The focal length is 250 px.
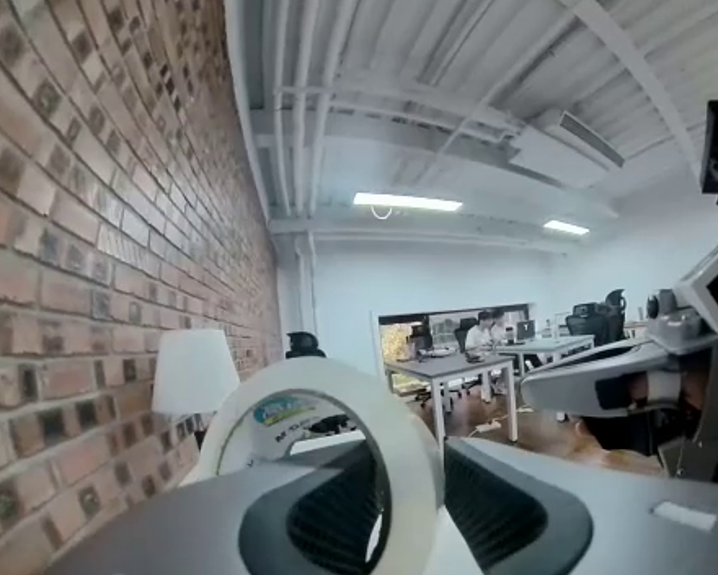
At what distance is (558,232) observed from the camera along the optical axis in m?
3.905

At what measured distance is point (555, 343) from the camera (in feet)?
6.288

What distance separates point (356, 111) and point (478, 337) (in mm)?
3013

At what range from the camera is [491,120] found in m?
1.691

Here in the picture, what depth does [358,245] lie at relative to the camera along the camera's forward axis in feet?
12.523

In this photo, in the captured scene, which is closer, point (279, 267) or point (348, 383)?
point (348, 383)

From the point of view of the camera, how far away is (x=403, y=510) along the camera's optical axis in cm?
6.2

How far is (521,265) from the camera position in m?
4.354

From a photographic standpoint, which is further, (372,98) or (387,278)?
(387,278)

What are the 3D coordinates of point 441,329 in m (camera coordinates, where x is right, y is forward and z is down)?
(1.335, 3.815, 0.673)

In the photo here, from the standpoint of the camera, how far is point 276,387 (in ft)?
0.329

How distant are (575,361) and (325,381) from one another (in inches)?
6.43

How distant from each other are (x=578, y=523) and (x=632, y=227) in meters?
5.335

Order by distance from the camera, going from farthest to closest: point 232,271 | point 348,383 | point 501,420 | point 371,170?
1. point 371,170
2. point 501,420
3. point 232,271
4. point 348,383

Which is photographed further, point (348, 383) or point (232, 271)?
point (232, 271)

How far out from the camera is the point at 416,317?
3.838 metres

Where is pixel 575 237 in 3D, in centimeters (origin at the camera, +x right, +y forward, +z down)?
(419.9, 374.1, -113.6)

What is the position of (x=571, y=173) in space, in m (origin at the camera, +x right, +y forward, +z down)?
(2.423, 2.156, -1.454)

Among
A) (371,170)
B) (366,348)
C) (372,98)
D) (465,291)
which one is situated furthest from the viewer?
(465,291)

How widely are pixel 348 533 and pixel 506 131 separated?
8.554 ft

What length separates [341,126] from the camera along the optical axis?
199.7 cm

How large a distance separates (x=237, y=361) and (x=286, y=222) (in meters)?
2.106

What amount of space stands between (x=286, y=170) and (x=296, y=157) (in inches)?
17.38
